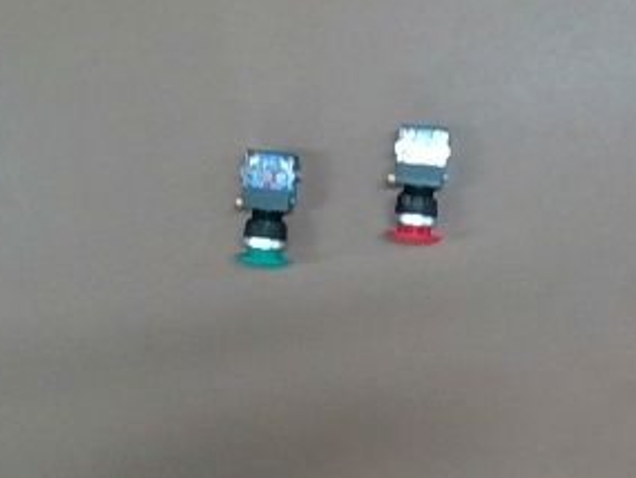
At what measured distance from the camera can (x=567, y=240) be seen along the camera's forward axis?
59.3 centimetres

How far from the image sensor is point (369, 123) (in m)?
0.610

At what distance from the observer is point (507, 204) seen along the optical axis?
1.963 feet

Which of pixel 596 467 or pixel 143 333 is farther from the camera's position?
pixel 143 333

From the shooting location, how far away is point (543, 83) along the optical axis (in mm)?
587

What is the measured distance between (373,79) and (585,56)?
0.481 ft

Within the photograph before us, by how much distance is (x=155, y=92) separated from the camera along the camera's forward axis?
63.3cm

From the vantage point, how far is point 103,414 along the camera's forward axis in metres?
0.663

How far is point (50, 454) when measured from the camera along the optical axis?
2.207 feet

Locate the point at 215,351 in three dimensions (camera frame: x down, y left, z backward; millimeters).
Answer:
(83, 73, -644)

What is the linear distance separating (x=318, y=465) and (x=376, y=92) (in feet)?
0.901

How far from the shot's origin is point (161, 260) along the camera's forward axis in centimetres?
64.4

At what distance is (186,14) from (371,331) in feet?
0.840

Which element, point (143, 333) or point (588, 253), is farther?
point (143, 333)

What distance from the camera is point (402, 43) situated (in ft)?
1.969

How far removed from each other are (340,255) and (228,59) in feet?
0.515

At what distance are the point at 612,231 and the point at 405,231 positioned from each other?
0.482 feet

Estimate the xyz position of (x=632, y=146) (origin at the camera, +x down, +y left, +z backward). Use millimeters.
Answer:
(-65, -218, -580)

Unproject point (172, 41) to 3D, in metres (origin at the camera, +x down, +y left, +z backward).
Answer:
(-0.137, 0.099, -0.627)

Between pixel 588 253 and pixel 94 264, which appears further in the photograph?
pixel 94 264

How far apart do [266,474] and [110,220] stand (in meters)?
0.218
